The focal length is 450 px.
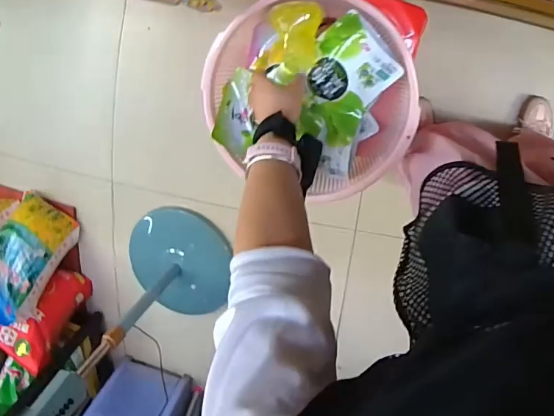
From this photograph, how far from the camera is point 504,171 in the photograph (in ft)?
1.478

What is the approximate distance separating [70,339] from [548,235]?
1.529 m

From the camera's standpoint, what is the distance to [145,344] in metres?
1.613

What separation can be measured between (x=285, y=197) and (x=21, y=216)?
1.237 metres

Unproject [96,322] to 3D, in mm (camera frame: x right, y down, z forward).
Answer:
(-687, 425, 1555)

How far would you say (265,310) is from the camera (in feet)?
1.001

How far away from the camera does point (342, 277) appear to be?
1346 millimetres

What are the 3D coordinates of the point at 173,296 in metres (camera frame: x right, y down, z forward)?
(-0.327, 0.271, 1.359)

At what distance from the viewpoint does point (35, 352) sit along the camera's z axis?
1251 millimetres

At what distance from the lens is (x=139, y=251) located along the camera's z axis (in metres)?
1.490

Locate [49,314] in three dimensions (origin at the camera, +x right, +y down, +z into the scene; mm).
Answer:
(-781, 363, 1360)

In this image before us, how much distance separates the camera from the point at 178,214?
1.517 metres

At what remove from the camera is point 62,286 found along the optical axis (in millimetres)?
1446

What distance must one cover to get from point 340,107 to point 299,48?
10.7cm

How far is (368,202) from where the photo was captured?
1267 mm
